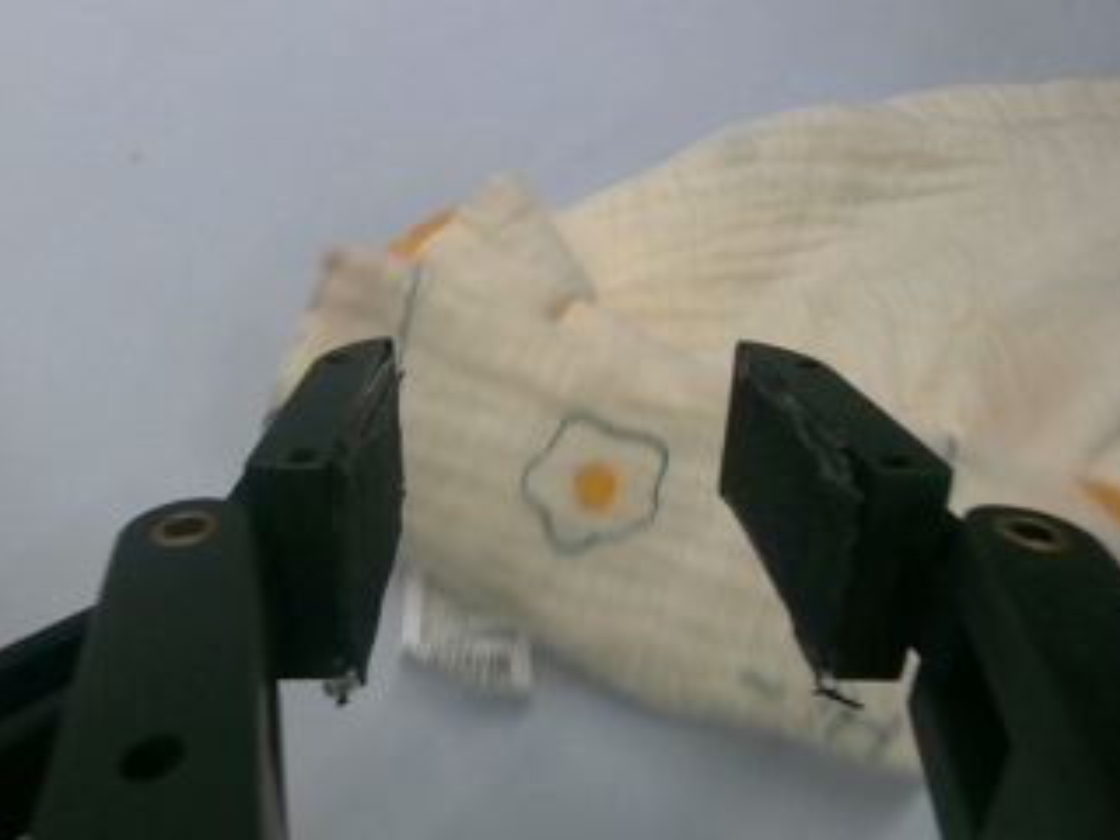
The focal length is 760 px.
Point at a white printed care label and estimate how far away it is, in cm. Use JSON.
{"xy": [460, 638], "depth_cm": 17.6}
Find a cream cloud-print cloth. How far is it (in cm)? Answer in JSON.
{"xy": [981, 239], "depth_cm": 23.0}
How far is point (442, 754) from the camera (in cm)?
16.5
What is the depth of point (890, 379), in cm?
20.8
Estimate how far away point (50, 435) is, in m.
0.20
